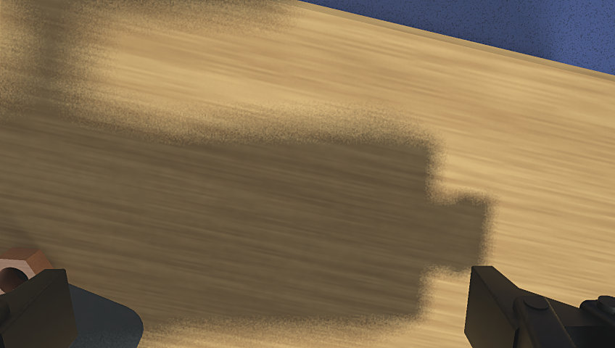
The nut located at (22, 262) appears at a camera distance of 13.9 cm.
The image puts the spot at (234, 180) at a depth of 14.1 cm.
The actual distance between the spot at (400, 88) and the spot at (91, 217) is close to 10.9 cm.
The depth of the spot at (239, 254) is 14.8 cm.
